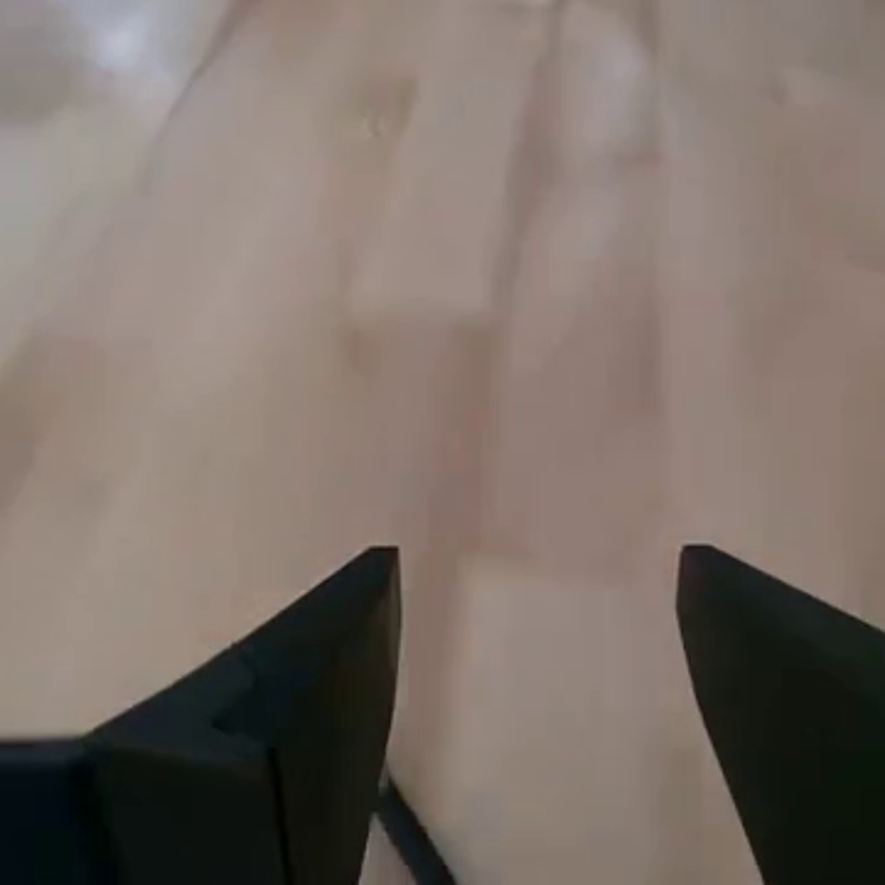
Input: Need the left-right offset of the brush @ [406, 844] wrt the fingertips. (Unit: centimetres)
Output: Left: 2.3 centimeters
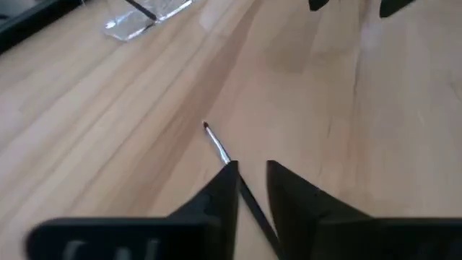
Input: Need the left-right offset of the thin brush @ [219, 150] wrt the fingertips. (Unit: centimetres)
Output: Left: 2.0 centimeters
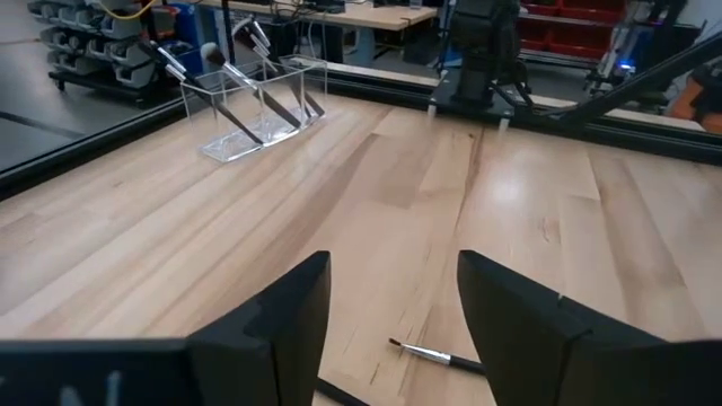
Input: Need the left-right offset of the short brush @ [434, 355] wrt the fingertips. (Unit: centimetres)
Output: Right: 3.4 centimeters
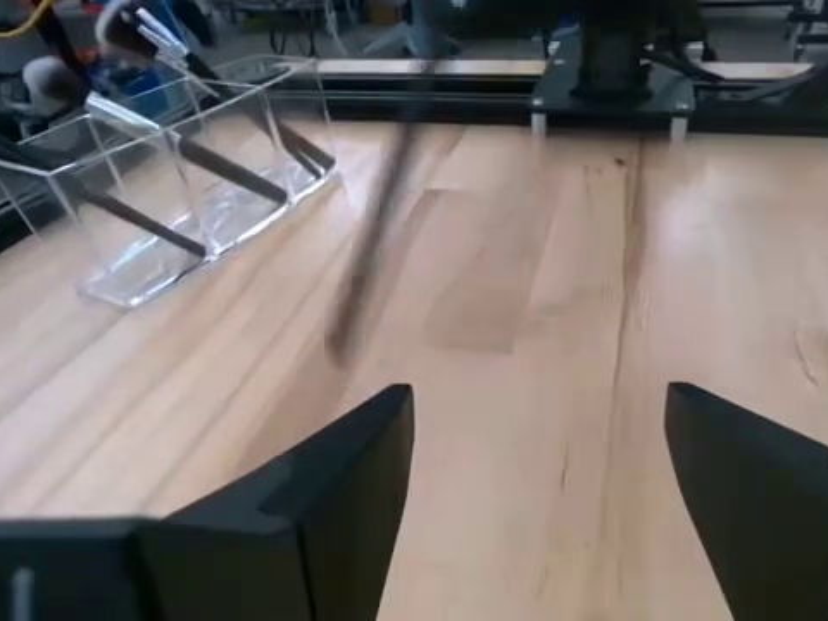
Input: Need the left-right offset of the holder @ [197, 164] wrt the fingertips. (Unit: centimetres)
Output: Left: 18.0 centimeters
